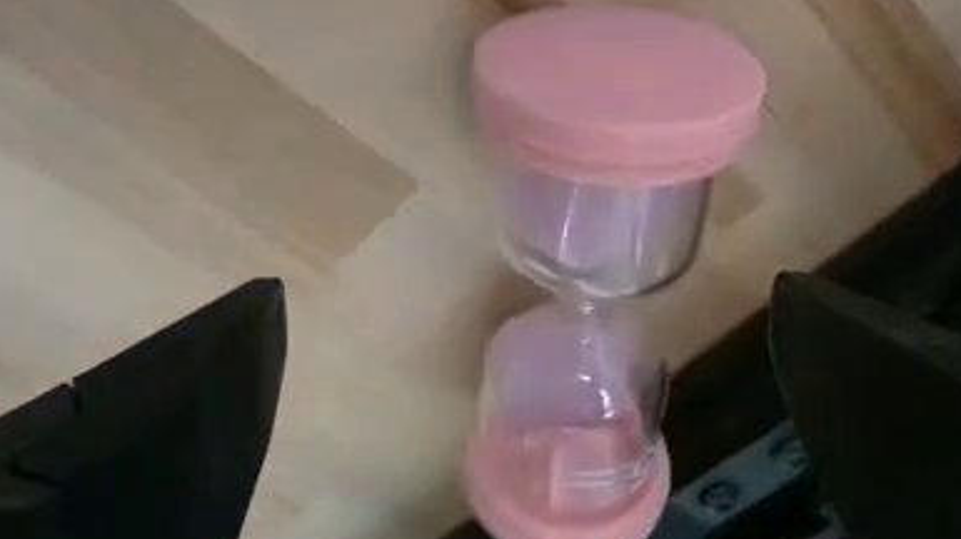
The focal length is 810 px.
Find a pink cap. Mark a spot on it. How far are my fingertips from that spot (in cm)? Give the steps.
Where the fingertips would meet: pixel (547, 316), depth ≈ 10.9 cm
Pink cap: pixel (615, 86), depth ≈ 11.5 cm
Forward = object depth − fingertip depth = 11.5 − 10.9 = 0.6 cm
Right of the fingertips ≈ 1.0 cm
Down from the fingertips ≈ -3.2 cm
Straight-line distance = √(forward² + right² + down²) = √(0.6² + 1.0² + (-3.2)²) = 3.4 cm
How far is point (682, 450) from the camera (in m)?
0.176
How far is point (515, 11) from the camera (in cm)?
13.9
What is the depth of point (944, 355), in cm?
7.7
